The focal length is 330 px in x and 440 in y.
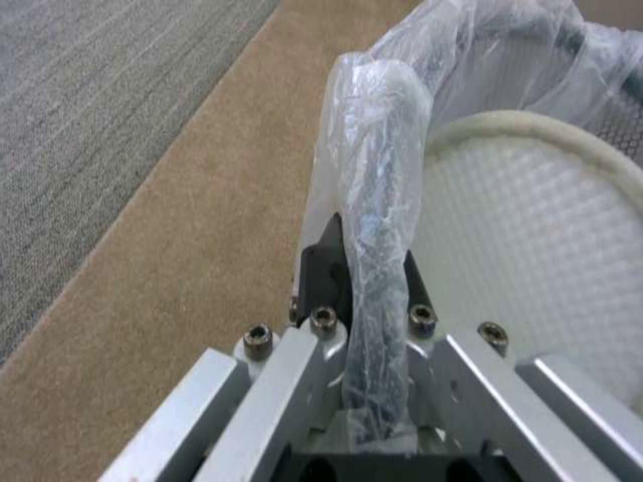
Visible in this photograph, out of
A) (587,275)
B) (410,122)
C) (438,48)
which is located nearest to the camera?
(410,122)

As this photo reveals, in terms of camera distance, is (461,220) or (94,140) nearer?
(461,220)

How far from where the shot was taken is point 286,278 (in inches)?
19.64

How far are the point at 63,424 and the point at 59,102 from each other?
44.7cm

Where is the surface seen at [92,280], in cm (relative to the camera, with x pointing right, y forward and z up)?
(-30.8, 43.7, -3.9)

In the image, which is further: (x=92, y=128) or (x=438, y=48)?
(x=92, y=128)

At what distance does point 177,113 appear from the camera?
627 mm

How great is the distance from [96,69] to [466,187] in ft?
2.414

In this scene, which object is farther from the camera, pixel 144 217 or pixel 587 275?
pixel 144 217

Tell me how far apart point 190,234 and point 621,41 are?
494 millimetres

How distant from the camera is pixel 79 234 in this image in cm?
46.8

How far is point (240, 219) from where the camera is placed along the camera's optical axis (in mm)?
535

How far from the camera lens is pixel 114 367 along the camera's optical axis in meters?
0.393

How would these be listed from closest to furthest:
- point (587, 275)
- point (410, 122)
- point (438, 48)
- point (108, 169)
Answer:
point (410, 122), point (438, 48), point (587, 275), point (108, 169)

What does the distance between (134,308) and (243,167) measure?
0.841ft

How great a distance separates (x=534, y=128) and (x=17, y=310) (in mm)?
553

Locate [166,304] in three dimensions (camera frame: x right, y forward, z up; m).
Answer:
(-0.210, 0.442, -0.063)

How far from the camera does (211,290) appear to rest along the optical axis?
467mm

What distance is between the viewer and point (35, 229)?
0.458m

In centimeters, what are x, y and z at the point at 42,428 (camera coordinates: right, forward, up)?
(-30.1, 34.9, -15.0)

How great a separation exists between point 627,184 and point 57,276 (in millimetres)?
577

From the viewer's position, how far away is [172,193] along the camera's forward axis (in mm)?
534

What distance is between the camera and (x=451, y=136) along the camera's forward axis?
17.9cm
